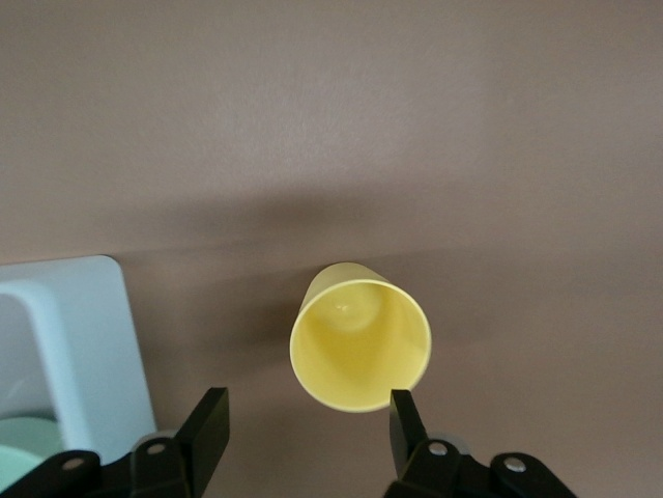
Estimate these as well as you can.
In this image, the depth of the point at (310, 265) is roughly 0.28 m.
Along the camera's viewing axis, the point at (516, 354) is 0.32 m out.
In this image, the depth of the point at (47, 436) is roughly 0.27 m.
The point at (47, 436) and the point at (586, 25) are 0.46 m apart.
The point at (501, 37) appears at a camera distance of 0.26 m.
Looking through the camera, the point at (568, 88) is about 0.27 m away.
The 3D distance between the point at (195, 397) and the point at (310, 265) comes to 0.13 m.
